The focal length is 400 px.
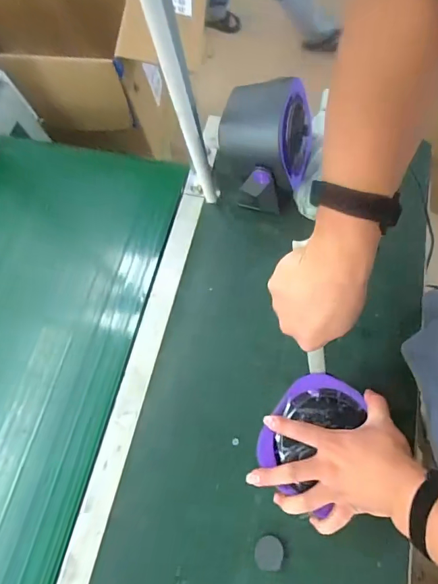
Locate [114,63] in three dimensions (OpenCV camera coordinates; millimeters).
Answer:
(-210, -486, 874)

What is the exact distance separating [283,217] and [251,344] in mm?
227

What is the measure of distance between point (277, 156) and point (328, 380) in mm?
323

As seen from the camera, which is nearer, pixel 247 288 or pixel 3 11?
pixel 247 288

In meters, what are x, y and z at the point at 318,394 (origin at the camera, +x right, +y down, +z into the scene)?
(0.127, 0.127, 0.486)

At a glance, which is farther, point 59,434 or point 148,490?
point 59,434

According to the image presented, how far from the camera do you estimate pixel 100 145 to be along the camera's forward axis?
1.070 meters

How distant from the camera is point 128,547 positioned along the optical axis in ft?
1.853

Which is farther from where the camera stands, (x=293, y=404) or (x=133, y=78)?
(x=133, y=78)

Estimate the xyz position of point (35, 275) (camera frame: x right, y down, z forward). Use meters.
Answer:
(-0.362, -0.037, 0.901)

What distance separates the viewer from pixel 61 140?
105.3 cm

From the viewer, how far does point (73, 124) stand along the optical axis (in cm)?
101.6

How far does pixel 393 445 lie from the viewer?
404mm

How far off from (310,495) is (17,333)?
715 millimetres

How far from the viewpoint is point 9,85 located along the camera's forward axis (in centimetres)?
87.5

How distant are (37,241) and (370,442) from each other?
2.442 ft

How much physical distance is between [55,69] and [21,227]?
0.351 metres

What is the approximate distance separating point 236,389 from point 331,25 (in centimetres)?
206.3

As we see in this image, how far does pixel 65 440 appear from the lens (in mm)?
820

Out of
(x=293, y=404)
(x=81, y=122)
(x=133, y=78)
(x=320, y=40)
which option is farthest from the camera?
(x=320, y=40)

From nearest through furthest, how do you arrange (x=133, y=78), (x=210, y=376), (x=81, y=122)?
(x=210, y=376) → (x=133, y=78) → (x=81, y=122)

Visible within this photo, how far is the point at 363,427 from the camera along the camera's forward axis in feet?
1.424

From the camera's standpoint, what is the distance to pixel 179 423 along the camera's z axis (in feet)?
1.970
